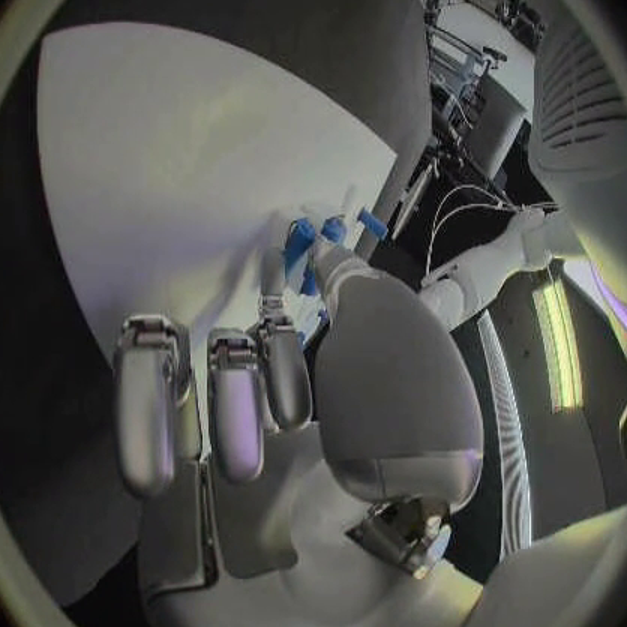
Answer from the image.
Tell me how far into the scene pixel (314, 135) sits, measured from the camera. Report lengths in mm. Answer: 110 mm.
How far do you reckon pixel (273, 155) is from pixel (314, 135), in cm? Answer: 3.6 cm.
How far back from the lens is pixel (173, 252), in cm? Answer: 7.5 cm.
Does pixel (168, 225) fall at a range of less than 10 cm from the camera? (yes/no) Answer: Yes.
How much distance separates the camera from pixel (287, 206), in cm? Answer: 12.9 cm.
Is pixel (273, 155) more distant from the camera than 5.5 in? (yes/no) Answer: No.
